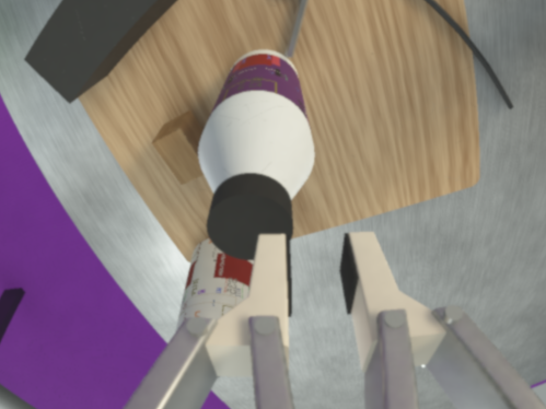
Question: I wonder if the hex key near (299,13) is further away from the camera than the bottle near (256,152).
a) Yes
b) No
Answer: a)

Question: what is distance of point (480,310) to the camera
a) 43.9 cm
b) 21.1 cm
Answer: a)

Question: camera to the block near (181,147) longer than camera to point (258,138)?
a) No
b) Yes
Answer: b)

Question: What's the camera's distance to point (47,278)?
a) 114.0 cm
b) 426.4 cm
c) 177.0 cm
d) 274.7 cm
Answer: c)

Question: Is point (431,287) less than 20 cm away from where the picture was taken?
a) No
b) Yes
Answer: a)

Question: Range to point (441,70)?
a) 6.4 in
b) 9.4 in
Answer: b)

